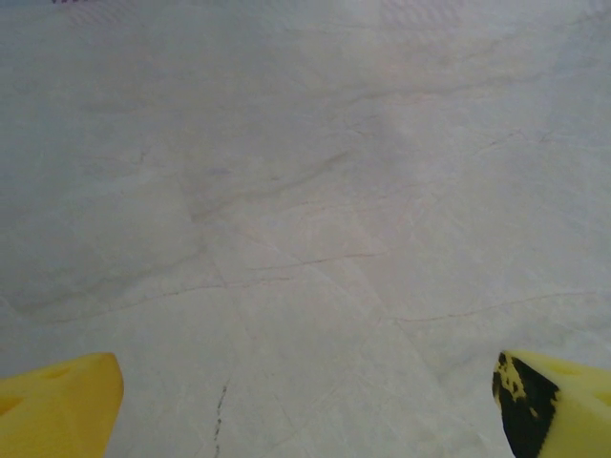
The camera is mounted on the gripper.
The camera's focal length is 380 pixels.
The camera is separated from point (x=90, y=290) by 17.6 centimetres.
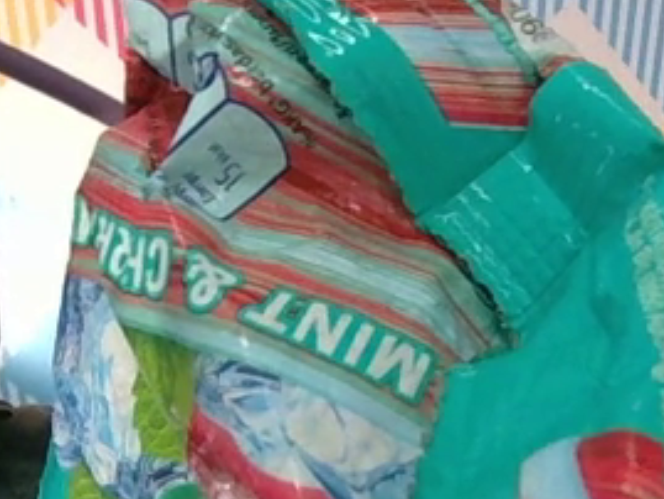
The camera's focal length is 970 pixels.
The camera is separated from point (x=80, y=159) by 47.8 centimetres.
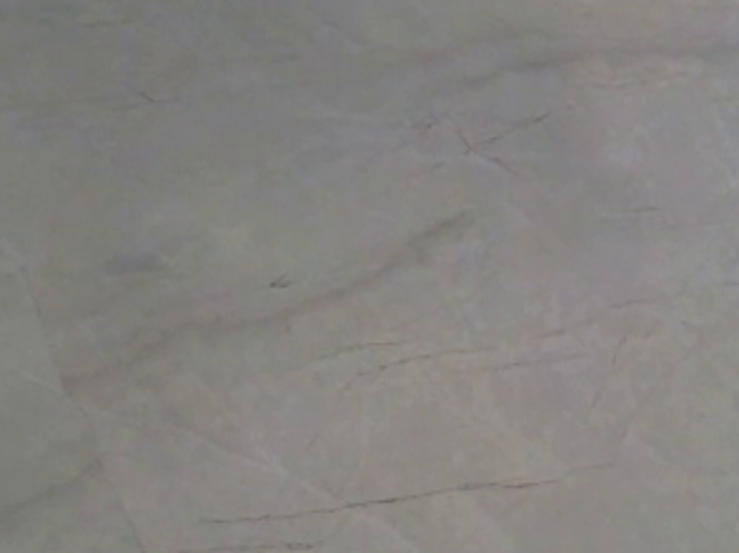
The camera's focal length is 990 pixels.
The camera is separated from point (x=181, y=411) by 19.3 centimetres.
